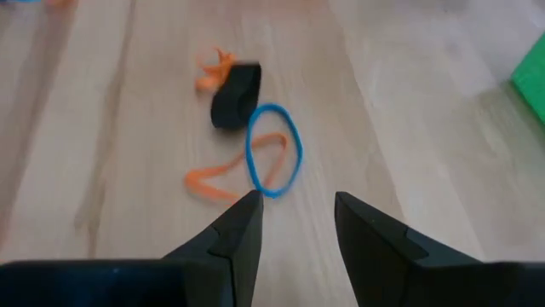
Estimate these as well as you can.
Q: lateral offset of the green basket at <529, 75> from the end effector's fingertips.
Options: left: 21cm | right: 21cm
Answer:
right: 21cm
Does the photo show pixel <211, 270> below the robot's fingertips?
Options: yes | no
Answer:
yes
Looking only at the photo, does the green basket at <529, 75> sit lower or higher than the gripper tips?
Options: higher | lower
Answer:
higher
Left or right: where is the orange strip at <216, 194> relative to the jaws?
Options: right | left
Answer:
left
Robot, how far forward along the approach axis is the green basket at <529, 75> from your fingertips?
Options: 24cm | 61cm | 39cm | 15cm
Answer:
15cm
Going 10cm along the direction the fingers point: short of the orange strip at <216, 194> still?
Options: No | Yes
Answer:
No
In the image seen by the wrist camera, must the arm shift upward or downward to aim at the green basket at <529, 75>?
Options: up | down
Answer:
up
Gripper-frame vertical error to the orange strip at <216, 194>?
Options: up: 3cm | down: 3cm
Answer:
down: 3cm
